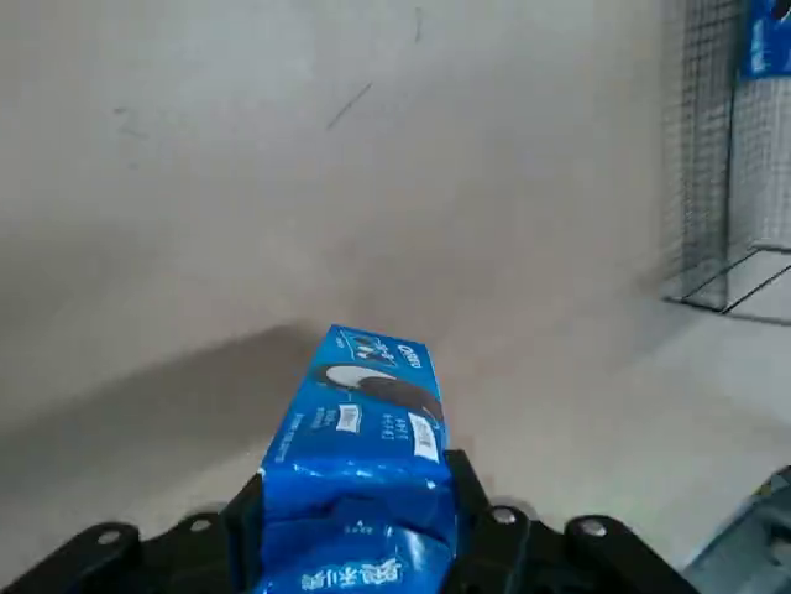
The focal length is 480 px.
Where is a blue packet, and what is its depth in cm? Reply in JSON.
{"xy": [355, 458], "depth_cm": 12.2}
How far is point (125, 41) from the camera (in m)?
0.244
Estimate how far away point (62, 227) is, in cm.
25.2
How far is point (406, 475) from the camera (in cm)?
12.1
